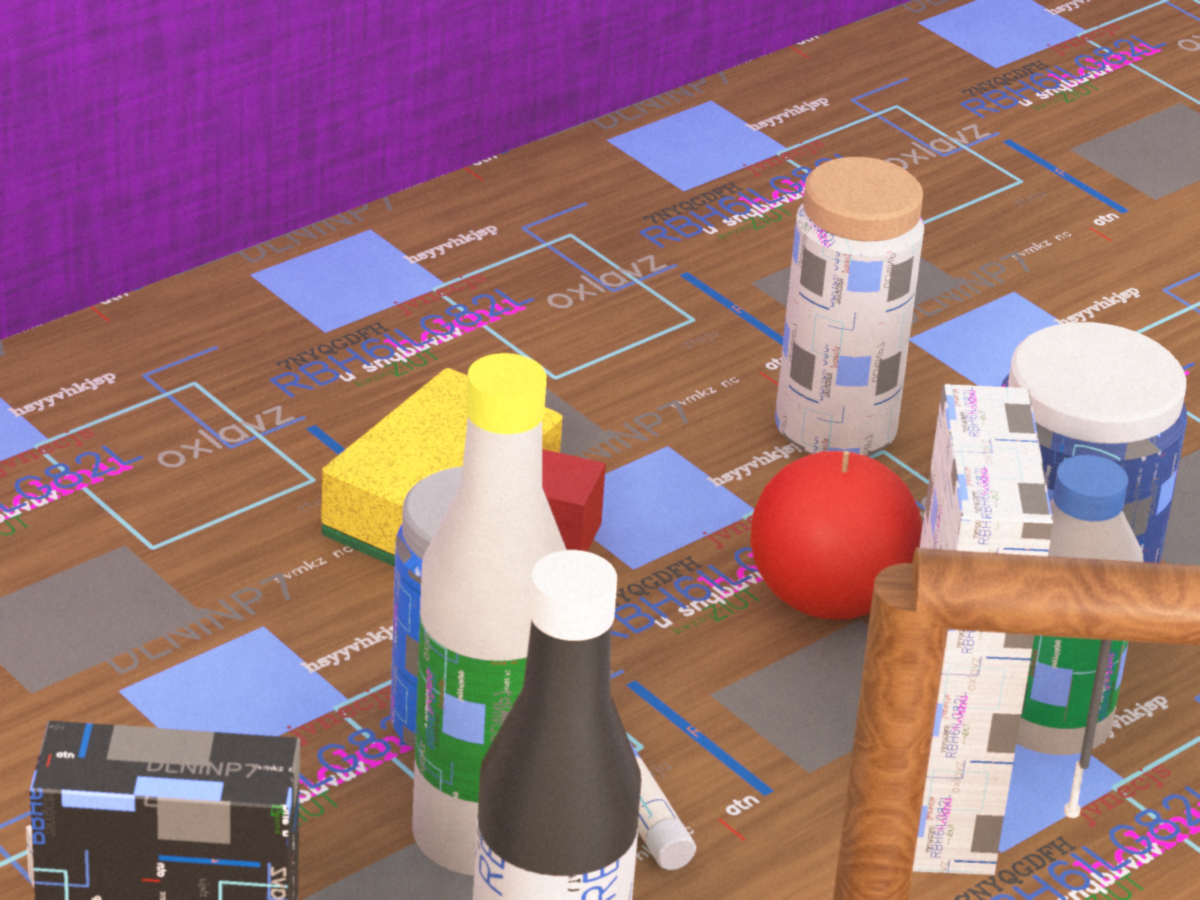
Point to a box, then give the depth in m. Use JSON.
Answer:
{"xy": [979, 668], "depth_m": 1.408}

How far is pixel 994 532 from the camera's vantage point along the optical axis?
136.8 cm

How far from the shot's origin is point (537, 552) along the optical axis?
1.374 metres

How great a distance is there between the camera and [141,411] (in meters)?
1.710

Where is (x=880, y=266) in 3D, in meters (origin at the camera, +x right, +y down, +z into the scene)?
(0.131, -0.086, 1.640)

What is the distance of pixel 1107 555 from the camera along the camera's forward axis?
1.487 metres

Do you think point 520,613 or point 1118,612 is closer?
point 1118,612

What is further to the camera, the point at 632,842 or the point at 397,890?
the point at 397,890

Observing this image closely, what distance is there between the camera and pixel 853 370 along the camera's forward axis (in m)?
1.673

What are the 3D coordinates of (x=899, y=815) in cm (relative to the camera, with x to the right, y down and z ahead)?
(10.8, 13.2, 127.0)

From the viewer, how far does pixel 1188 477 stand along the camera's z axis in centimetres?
171.7

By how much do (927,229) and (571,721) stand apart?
68.8 cm

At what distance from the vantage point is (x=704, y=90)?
199.8 centimetres

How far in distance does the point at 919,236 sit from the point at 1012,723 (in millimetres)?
310

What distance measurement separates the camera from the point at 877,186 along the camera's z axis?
5.406 ft

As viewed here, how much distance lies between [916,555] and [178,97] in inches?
25.70

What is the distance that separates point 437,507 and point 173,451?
264 mm

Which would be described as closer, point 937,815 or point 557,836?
point 557,836
